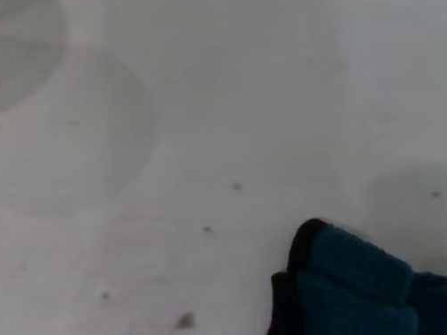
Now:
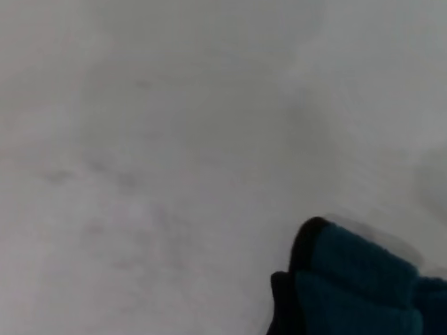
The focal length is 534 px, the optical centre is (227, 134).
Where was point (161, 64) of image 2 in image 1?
[441, 178]
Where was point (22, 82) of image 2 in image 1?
[288, 157]
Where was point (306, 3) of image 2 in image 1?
out of view
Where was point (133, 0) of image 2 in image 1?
[418, 96]
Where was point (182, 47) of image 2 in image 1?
out of view
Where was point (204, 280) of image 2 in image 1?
out of view
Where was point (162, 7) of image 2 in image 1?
out of view
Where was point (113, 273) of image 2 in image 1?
out of view
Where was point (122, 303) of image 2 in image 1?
out of view
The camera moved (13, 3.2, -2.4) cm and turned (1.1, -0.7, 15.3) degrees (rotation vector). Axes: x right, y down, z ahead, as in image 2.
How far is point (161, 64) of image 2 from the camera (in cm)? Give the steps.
In image 1: (441, 178)
Lens distortion: small
With the camera's turn undone = (441, 178) rotated by (-1.1, 0.7, -15.3) degrees = (454, 129)
Shift in x = 454 - 161 = 293 px
Pixels from centre = 454 - 227 = 227 px
Depth = (focal length * move right - pixels from centre * move ahead) / shift = (534 * 13 - 227 * (-2.4)) / 293 = (6942 - (-544.8)) / 293 = 7486.8 / 293 = 25.6 cm
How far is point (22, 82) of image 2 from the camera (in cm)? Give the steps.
In image 1: (288, 157)
Lens distortion: small
With the camera's turn undone = (288, 157) rotated by (-1.1, 0.7, -15.3) degrees = (300, 149)
Shift in x = 300 - 22 = 278 px
Pixels from centre = 300 - 227 = 73 px
Depth = (focal length * move right - pixels from centre * move ahead) / shift = (534 * 13 - 73 * (-2.4)) / 278 = (6942 - (-175.2)) / 278 = 7117.2 / 278 = 25.6 cm
